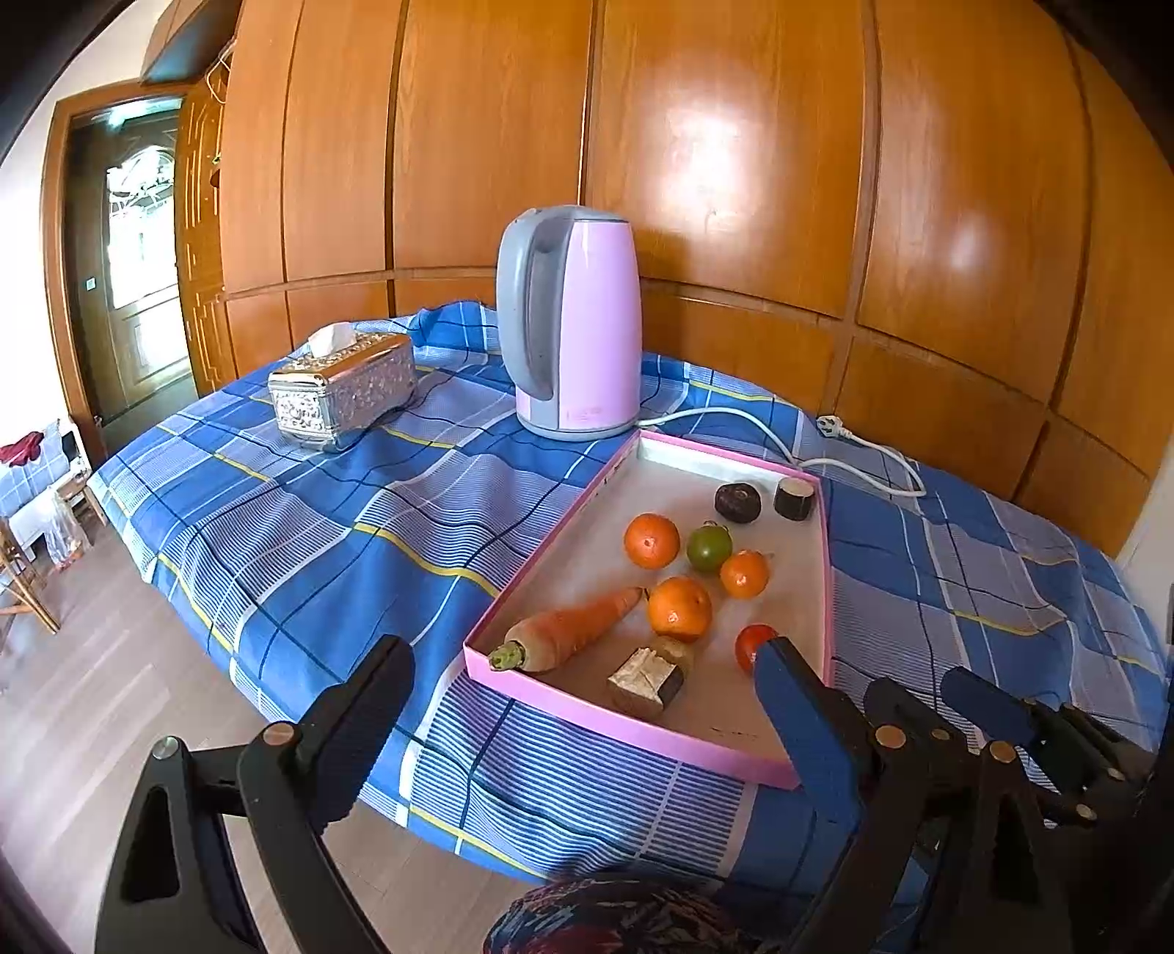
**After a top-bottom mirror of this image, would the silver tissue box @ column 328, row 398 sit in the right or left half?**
Left

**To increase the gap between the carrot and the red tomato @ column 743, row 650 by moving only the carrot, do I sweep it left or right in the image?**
Left

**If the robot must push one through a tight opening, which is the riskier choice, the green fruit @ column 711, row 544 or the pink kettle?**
The pink kettle

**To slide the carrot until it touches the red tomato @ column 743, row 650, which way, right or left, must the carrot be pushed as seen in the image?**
Right

